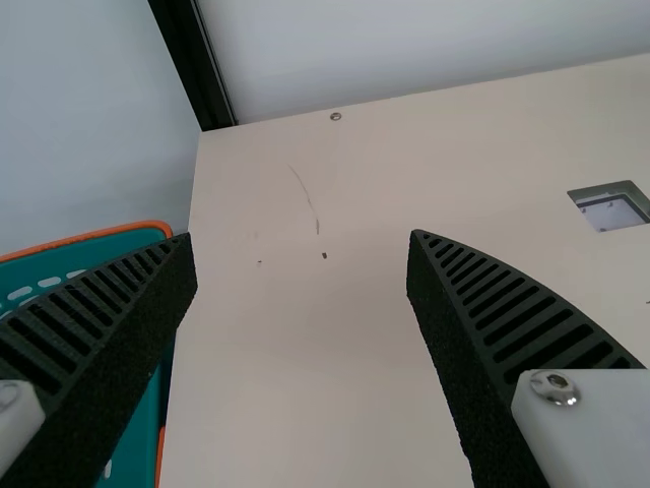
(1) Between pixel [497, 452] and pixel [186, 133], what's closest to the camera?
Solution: pixel [497, 452]
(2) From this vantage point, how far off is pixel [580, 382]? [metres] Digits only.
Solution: 0.067
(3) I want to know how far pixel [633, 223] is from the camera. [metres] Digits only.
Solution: 0.342
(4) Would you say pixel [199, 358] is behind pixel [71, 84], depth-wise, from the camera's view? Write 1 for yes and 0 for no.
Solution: 0
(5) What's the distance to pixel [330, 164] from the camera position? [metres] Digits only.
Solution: 0.428
